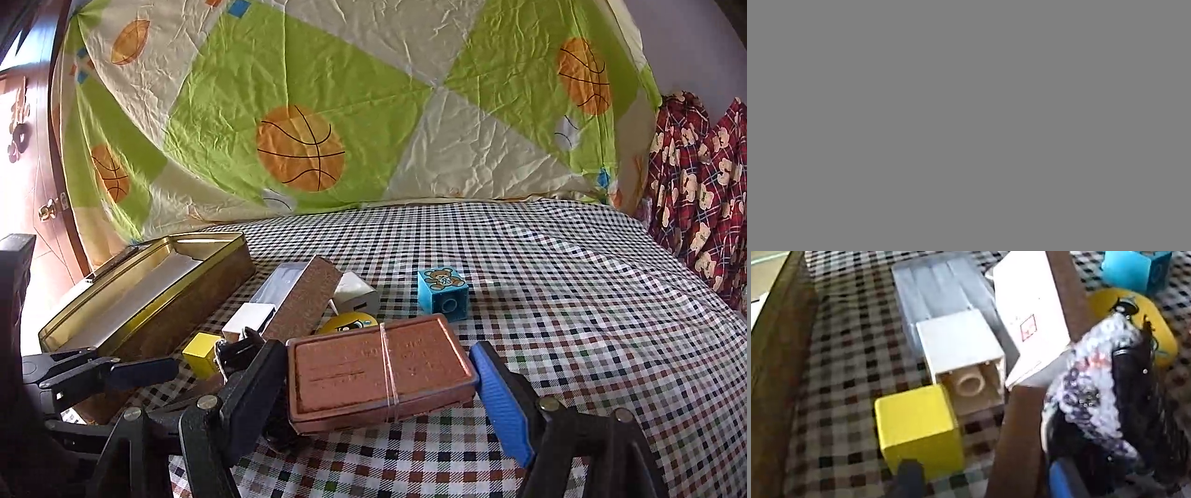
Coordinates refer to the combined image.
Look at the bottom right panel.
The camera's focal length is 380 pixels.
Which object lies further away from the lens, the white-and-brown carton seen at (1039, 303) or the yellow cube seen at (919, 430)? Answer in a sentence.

Of the two, the white-and-brown carton seen at (1039, 303) and the yellow cube seen at (919, 430), the farther is the white-and-brown carton.

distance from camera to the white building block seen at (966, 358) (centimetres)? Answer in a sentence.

The camera is separated from the white building block seen at (966, 358) by 15.8 centimetres.

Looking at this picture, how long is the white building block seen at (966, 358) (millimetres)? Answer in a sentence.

At full length, the white building block seen at (966, 358) measures close to 47 millimetres.

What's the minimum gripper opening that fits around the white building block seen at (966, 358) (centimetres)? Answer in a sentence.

From the image, the width of the white building block seen at (966, 358) is estimated at 3.2 centimetres.

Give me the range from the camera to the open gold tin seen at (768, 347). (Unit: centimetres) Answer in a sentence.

Seen from the camera, the open gold tin seen at (768, 347) lies at a depth of 15.8 centimetres.

